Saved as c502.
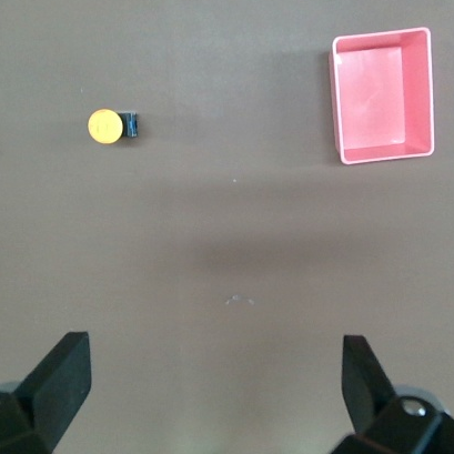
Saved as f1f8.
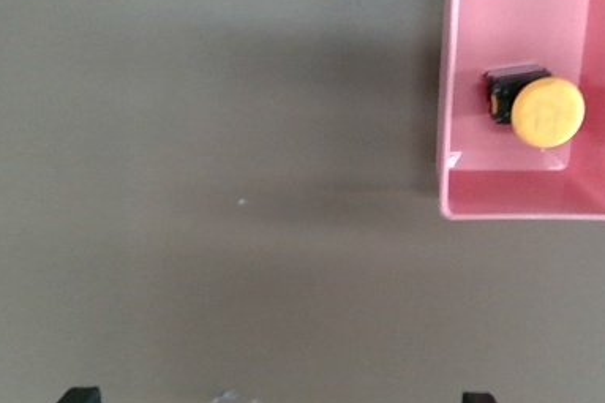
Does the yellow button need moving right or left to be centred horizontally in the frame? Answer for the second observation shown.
Left
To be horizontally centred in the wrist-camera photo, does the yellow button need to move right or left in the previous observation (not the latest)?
Right
